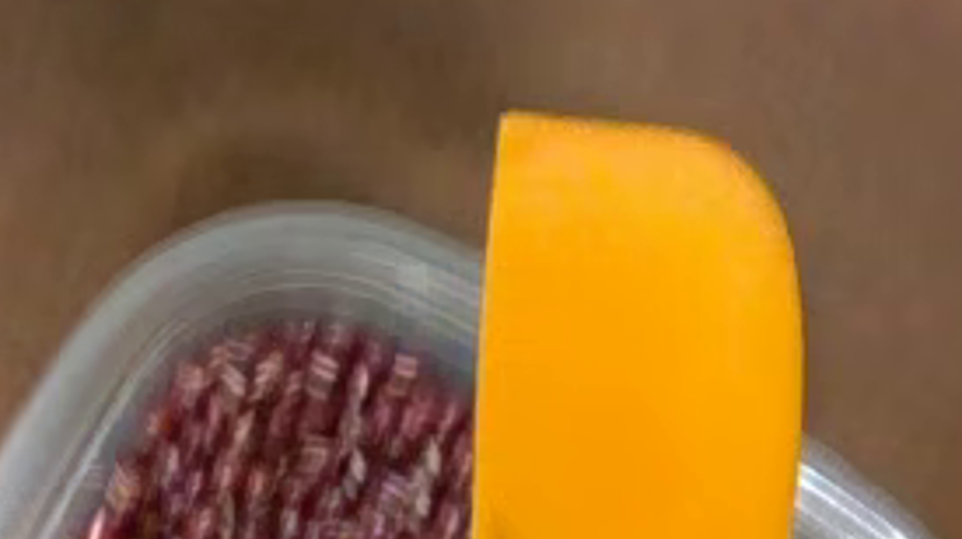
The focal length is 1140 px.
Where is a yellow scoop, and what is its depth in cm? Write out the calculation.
Position in the image: (641, 306)
Edge pixels: (477, 476), (791, 489)
Size in pixels = sqrt((791 - 477)^2 + (489 - 476)^2) = 314 px
Physical size: about 2.9 cm
Distance = focal length * physical size / size in pixels = 1140 * 2.9 / 314 = 10.5 cm
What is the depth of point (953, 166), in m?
0.284
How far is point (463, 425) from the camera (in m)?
0.202
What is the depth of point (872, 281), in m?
0.276
